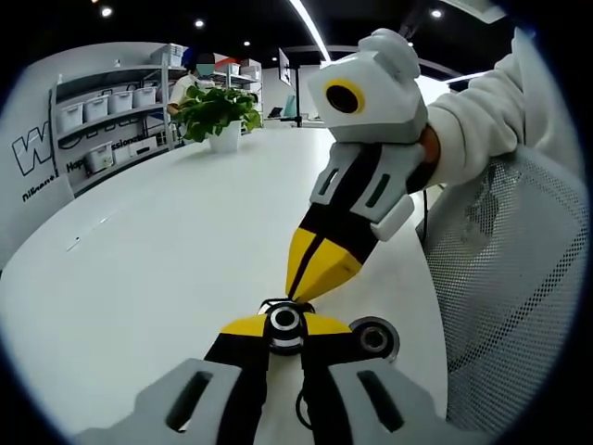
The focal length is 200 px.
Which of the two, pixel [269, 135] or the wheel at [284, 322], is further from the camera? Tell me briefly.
Looking at pixel [269, 135] and the wheel at [284, 322], the one further back is pixel [269, 135].

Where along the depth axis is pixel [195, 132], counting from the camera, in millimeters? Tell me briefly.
From where the picture was taken, pixel [195, 132] is about 644 millimeters away.

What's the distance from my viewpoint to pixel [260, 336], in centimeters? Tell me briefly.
Pixel [260, 336] appears at a camera distance of 8.4 centimeters.

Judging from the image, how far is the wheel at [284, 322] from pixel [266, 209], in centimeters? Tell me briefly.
distance from the wheel at [284, 322] to pixel [266, 209] is roughly 20.1 centimeters

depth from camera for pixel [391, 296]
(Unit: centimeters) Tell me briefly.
Pixel [391, 296] sits 15.7 centimeters from the camera.

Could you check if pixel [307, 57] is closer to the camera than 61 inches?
nope

